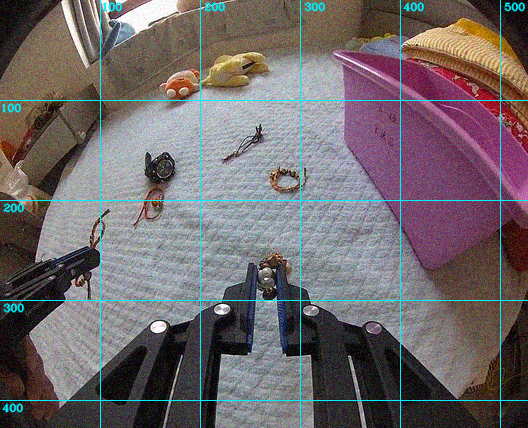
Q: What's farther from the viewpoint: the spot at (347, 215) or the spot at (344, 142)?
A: the spot at (344, 142)
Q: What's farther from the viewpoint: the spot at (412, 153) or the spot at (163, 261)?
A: the spot at (163, 261)
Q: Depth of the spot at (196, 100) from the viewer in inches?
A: 22.6 in
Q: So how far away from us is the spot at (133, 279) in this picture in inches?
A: 10.7 in
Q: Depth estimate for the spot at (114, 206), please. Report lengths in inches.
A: 14.5 in
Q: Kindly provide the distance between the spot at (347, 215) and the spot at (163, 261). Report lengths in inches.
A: 11.3 in
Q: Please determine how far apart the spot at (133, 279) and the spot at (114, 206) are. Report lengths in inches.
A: 8.1 in
